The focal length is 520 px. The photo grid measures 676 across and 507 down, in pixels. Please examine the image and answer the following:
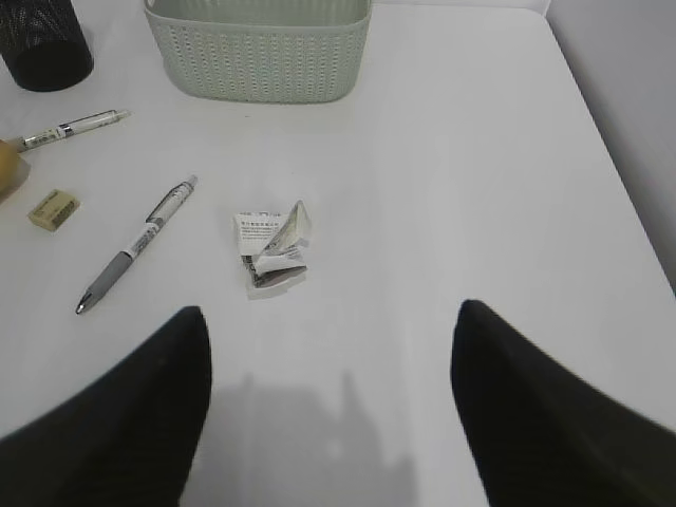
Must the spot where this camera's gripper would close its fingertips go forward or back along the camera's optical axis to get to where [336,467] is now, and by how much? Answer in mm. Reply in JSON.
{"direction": "forward", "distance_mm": 195}

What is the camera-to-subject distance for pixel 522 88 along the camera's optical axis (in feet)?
1.81

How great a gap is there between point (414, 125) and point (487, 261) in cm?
16.8

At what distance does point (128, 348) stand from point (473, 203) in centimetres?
29.7

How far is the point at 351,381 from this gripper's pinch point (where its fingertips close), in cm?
24.0

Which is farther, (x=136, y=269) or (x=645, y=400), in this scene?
(x=136, y=269)

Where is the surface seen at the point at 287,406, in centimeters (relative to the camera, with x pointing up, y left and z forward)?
(-11.2, 3.4, 33.8)

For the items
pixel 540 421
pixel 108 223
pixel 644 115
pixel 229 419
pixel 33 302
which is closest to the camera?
pixel 540 421

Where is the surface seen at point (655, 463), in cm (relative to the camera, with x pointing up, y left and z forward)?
(-2.7, -3.7, 6.2)

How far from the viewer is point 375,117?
0.52m

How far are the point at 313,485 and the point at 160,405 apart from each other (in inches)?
9.92

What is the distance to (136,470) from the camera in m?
0.08

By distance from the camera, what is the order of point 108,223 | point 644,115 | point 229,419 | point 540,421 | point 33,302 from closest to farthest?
point 540,421, point 229,419, point 33,302, point 108,223, point 644,115

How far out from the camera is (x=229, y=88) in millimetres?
508

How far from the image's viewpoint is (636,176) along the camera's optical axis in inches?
19.31

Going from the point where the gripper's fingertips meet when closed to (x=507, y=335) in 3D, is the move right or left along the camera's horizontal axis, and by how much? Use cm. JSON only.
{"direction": "right", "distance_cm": 3.3}

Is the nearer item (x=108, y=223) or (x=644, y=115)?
(x=108, y=223)

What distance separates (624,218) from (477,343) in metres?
0.41

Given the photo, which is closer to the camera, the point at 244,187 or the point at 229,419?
the point at 229,419

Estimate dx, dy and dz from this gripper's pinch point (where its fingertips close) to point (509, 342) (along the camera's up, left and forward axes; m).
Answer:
(0.005, -0.033, -0.024)

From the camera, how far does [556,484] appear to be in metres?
0.07

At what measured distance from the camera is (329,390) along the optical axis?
34.5cm

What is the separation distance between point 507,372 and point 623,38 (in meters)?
0.54

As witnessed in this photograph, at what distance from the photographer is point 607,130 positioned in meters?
0.54

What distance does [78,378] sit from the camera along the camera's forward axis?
34.5 cm

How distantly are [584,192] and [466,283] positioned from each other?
0.506ft

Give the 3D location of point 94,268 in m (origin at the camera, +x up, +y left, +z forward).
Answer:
(-0.027, 0.187, 0.396)
